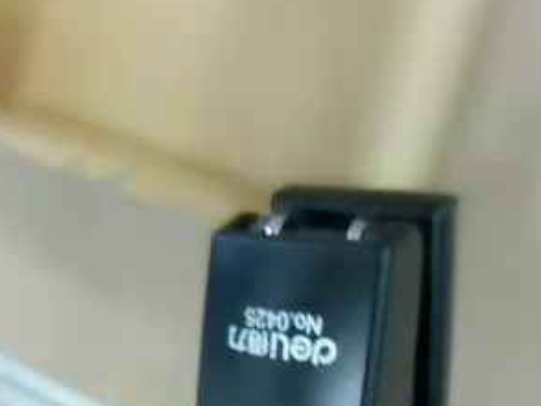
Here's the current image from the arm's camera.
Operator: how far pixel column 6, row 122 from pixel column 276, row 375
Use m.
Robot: about 0.242m
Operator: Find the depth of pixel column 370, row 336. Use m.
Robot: about 0.086m
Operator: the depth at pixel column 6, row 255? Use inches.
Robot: about 14.8in
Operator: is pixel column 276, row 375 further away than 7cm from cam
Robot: yes
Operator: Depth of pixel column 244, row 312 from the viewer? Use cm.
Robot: about 9.3cm
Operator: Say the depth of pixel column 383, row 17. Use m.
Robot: about 0.302m
